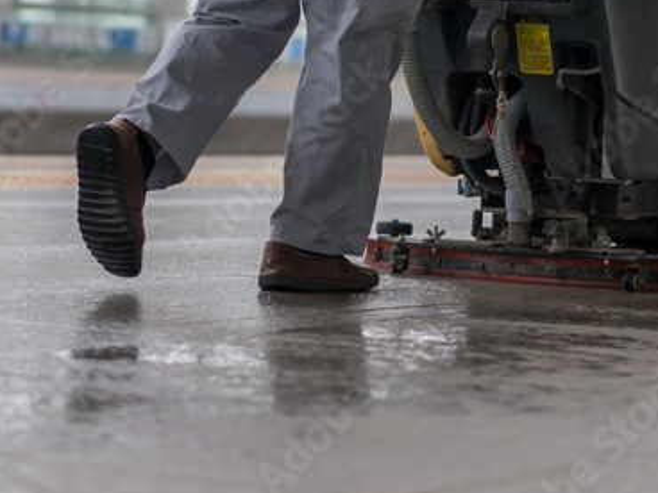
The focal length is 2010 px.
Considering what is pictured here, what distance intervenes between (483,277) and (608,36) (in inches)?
26.3

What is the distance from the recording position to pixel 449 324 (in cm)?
383

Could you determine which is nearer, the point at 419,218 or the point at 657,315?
the point at 657,315

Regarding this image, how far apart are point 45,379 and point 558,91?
7.05ft

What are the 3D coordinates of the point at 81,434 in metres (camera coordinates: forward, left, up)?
(2.46, 0.30, -0.23)

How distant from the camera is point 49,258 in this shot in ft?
16.9

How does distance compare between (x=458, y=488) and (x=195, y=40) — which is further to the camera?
(x=195, y=40)

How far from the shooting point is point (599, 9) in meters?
4.62

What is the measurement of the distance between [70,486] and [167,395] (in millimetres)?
643

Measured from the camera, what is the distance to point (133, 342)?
337 cm

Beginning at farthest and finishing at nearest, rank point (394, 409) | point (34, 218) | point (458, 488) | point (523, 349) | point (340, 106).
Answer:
point (34, 218) → point (340, 106) → point (523, 349) → point (394, 409) → point (458, 488)

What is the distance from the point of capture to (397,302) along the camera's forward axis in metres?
4.19

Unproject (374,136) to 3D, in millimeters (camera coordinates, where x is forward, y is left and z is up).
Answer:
(4211, -96, 231)

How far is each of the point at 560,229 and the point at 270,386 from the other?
2.11m

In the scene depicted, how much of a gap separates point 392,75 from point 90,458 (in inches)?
84.6

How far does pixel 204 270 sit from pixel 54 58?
57.0 ft

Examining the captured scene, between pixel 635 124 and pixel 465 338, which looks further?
pixel 635 124

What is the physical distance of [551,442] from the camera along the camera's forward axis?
255 cm

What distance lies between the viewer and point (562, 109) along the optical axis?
4774 mm

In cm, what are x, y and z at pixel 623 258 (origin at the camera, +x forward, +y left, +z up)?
(473, -70, -3)

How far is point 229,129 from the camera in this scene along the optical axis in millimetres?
19796

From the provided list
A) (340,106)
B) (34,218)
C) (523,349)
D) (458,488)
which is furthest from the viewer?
(34,218)

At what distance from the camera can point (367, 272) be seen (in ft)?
14.4
